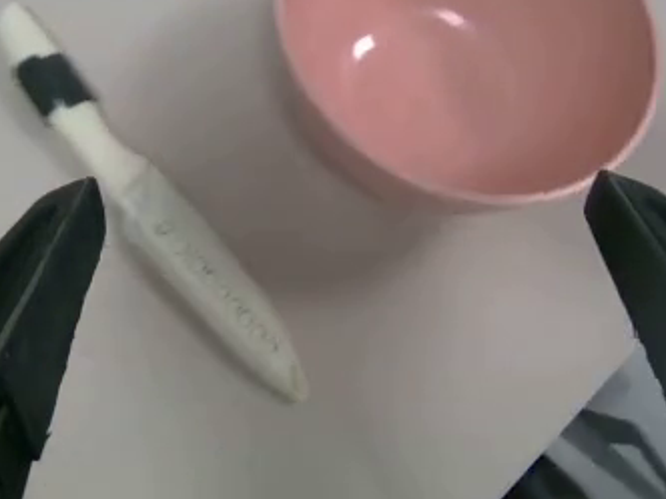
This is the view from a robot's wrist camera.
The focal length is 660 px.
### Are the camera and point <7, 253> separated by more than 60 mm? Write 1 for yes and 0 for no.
1

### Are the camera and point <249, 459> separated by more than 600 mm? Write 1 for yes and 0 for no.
0

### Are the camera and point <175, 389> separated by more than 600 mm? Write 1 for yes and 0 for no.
0

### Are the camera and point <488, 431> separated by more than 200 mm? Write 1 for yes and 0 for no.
1

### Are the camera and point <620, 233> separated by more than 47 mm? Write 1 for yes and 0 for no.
1

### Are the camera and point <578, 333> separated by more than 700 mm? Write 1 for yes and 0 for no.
0

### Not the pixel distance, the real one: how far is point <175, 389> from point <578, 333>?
Approximately 175 mm.

